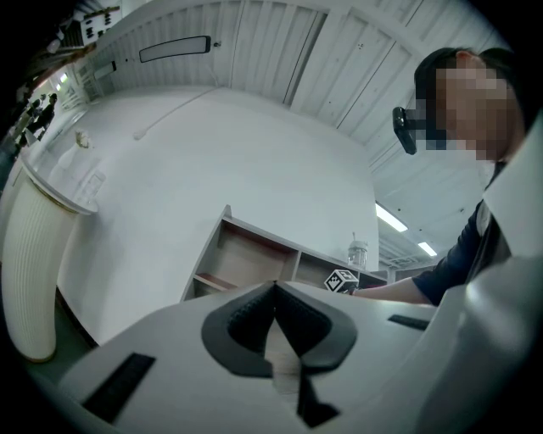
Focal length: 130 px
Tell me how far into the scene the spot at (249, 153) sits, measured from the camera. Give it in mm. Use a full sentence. The spot at (249, 153) appears at a camera distance of 755 millimetres.
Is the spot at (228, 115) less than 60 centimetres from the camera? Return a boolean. False
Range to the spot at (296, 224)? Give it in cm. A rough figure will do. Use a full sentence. The z-distance from the camera to the spot at (296, 224) is 64 centimetres.
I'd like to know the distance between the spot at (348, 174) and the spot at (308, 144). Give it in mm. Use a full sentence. The segment joining the spot at (348, 174) and the spot at (308, 144) has a length of 413 millimetres.
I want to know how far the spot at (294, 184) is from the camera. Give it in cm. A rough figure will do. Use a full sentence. The spot at (294, 184) is at a depth of 74 centimetres.
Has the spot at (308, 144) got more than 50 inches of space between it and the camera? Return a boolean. False
